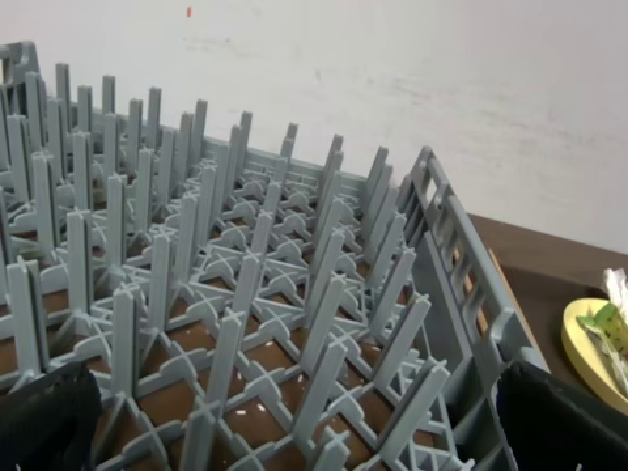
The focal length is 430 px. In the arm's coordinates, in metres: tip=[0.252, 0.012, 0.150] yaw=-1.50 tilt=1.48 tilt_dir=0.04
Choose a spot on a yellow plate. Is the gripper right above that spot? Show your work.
Yellow plate: pixel (582, 353)
Spot straight below the gripper: below the image
Offset right in the image ≈ 0.294 m
Offset up in the image ≈ 0.195 m
Image right, in the arm's axes = (cos(yaw), sin(yaw)) = (cos(-1.50), sin(-1.50)) = (0.071, -0.997)
Image up, in the arm's axes = (-sin(yaw), cos(yaw)) = (0.997, 0.071)
Move = offset right × image right + offset up × image up = 0.294 × (0.071, -0.997) + 0.195 × (0.997, 0.071) = (0.215, -0.279) m
Target = tip + move = (0.252, 0.012) + (0.215, -0.279) = (0.467, -0.267) m
Length of the move = √(0.215² + (-0.279)²) = 0.352 m
Lined up (within 0.02 m)? 0.352 ≥ 0.02, so no
